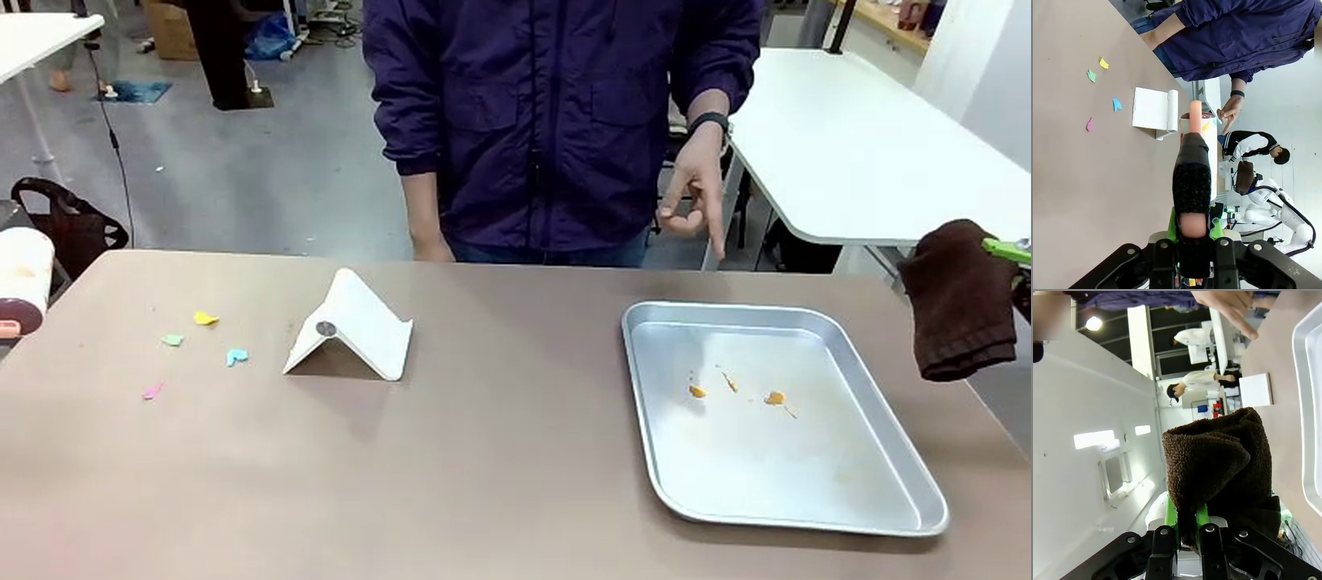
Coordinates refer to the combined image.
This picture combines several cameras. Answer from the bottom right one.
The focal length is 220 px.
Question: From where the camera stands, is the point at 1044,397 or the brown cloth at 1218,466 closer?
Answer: brown cloth at 1218,466

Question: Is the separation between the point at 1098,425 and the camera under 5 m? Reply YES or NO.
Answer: YES

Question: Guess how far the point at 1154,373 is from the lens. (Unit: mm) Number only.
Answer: 6734

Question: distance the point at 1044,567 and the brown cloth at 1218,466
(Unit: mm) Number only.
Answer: 2264

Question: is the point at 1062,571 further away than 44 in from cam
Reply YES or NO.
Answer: YES

